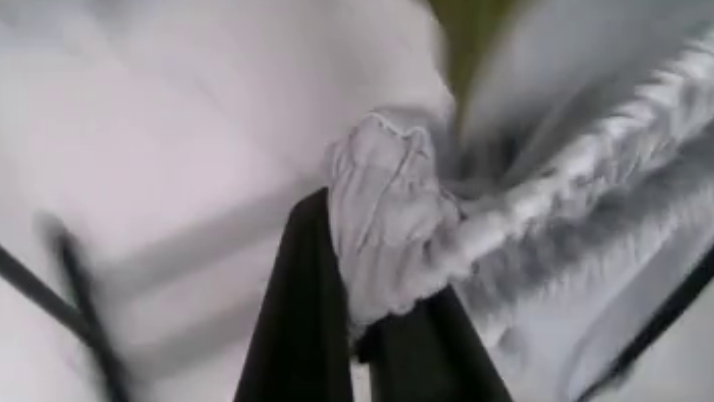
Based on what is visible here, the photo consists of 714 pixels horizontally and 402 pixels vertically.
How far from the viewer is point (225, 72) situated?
1165 millimetres

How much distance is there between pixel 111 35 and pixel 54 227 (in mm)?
400

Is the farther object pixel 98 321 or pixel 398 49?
pixel 398 49

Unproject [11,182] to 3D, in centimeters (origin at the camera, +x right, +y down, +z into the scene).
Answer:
(-57.0, -3.1, 103.6)

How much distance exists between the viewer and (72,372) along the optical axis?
0.900 m

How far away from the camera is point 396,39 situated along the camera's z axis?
1.218m

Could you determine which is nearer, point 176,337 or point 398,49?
point 176,337

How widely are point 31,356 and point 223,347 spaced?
0.280 metres

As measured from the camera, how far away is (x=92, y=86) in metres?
1.135

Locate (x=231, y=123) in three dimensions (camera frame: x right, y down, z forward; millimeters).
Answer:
(-216, -131, 1114)

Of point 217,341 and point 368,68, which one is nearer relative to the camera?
point 217,341

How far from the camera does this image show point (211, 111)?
1.125m

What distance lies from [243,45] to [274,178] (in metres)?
0.282

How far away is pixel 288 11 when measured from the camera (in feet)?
4.058

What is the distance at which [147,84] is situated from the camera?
3.754 feet

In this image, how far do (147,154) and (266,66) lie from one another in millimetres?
265

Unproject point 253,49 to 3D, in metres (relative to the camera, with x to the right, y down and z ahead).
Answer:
(-0.189, -0.271, 1.192)

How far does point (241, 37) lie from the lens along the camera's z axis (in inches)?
47.38

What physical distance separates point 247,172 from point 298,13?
0.348 meters

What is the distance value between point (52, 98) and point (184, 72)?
23.7cm

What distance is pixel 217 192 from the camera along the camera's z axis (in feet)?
3.450
